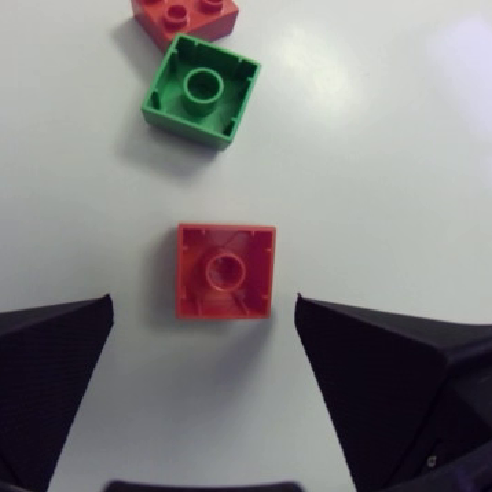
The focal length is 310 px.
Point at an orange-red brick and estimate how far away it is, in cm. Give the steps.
Position in the image: (226, 270)
Opposite edges: (176, 270), (272, 274)
Apparent span = sqrt((272 - 176)^2 + (274 - 270)^2) = 96 px
Real span ≈ 3.2 cm
Distance from the camera = focal length * real span / apparent span = 310 * 3.2 / 96 = 10.3 cm
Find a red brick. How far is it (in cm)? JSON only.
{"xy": [186, 14], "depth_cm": 9.4}
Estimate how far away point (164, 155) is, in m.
0.117
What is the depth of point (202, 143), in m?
0.114
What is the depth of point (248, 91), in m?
0.096
